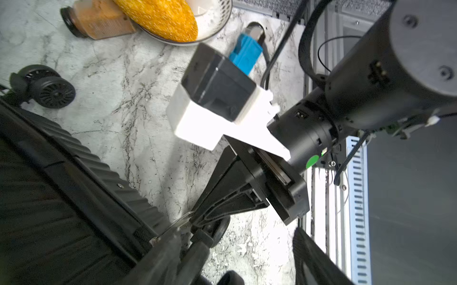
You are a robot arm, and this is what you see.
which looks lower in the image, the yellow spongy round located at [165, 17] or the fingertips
the fingertips
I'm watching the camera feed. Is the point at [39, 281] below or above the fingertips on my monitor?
below
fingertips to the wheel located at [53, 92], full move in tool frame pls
27.9 cm left / 4.6 cm up / 19.3 cm forward
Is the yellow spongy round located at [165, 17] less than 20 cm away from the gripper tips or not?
no
